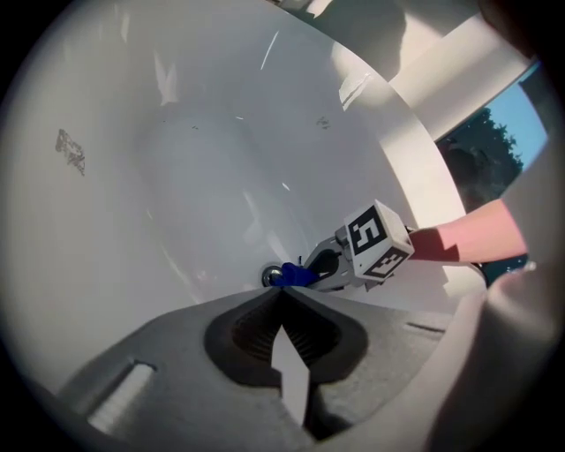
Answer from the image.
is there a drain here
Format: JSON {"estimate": true}
